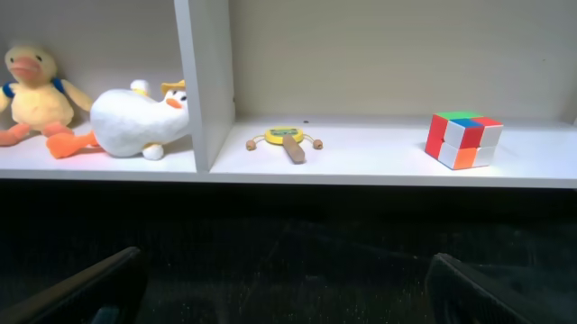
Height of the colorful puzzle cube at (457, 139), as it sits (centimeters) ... 5.2
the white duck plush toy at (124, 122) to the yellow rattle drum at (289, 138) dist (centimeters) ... 18.7
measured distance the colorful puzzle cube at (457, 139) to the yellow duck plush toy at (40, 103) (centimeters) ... 50.4
